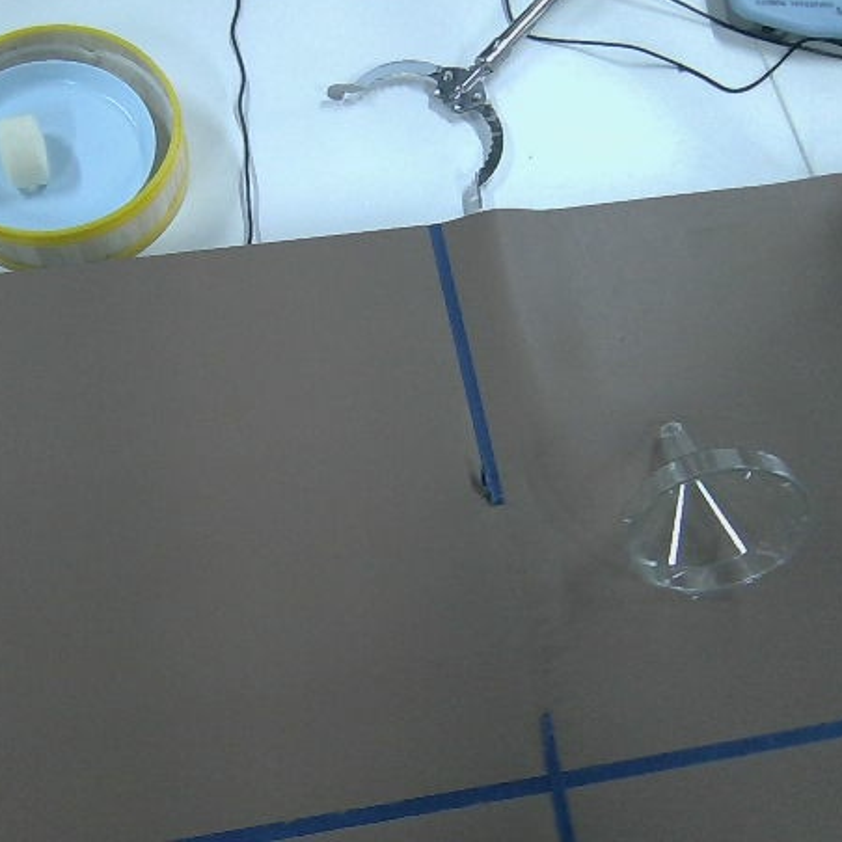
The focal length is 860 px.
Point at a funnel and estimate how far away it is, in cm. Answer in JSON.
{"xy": [710, 518], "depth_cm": 59.7}
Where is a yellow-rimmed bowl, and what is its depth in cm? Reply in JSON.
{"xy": [53, 138], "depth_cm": 72.6}
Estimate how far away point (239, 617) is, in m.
0.559
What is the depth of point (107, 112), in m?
0.735
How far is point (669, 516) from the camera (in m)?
0.596
